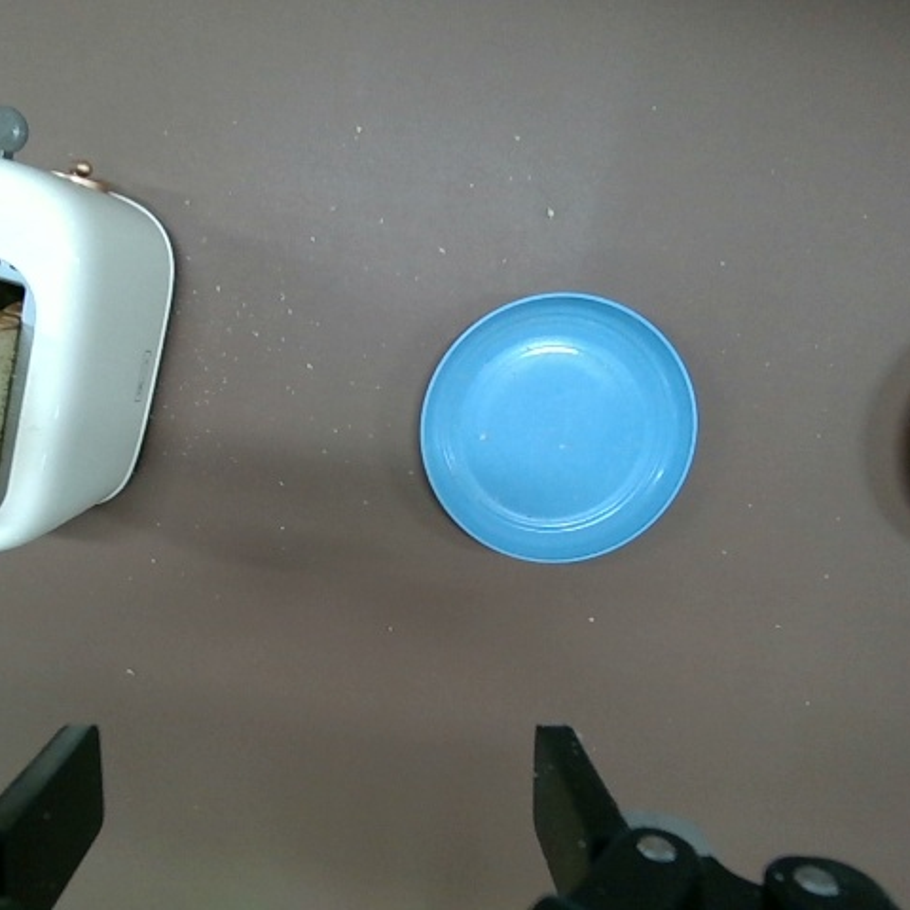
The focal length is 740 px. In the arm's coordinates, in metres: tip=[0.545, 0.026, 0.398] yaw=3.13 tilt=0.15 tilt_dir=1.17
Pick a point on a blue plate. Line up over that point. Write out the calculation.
Blue plate: pixel (560, 408)
Where the gripper would land: (382, 425)
Gap right in the picture ≈ 0.132 m
Gap up in the picture ≈ 0.012 m
Picture right, in the arm's axes = (cos(yaw), sin(yaw)) = (cos(3.13), sin(3.13)) = (-1.000, 0.012)
Picture up, in the arm's axes = (-sin(yaw), cos(yaw)) = (-0.012, -1.000)
Move = gap right · picture right + gap up · picture up = 0.132 · (-1.000, 0.012) + 0.012 · (-0.012, -1.000) = (-0.132, -0.010) m
Goal = tip + move = (0.545, 0.026) + (-0.132, -0.010) = (0.413, 0.016) m
Distance to move = √((-0.132)² + (-0.010)²) = 0.132 m
Already lined up (within 0.02 m)? 0.132 ≥ 0.02, so no
